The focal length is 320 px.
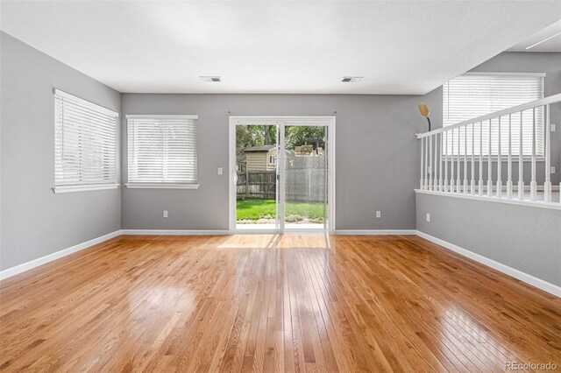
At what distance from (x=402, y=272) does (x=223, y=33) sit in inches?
121

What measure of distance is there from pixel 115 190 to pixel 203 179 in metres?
1.46

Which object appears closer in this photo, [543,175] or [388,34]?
[388,34]

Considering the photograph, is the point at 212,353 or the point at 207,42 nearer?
the point at 212,353

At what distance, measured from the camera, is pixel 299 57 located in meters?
3.74

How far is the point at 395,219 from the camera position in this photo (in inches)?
217

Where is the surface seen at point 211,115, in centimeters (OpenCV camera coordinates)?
(-120, -124, 548)

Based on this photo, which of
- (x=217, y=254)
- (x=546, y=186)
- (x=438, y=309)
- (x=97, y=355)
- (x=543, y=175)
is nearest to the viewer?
(x=97, y=355)

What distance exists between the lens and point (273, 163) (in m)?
5.56

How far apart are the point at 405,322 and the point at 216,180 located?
3996mm

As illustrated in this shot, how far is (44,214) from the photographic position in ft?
12.1

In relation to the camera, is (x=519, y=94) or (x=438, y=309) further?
(x=519, y=94)

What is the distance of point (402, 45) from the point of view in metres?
3.41

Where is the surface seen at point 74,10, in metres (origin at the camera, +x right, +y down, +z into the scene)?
(-1.77, -1.51, 2.71)

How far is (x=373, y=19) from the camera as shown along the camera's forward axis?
2.86 metres

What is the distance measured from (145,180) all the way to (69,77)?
1.94 meters

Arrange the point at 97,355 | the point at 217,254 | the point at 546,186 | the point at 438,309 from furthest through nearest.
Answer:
the point at 217,254 > the point at 546,186 > the point at 438,309 > the point at 97,355

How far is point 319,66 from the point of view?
405cm

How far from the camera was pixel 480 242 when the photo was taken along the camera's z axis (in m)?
3.73

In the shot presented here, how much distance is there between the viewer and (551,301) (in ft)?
8.36

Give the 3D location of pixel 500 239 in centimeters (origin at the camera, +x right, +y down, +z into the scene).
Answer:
(237, 57, 339)

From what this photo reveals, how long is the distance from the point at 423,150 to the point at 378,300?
3.63 metres

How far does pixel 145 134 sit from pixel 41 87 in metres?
1.87
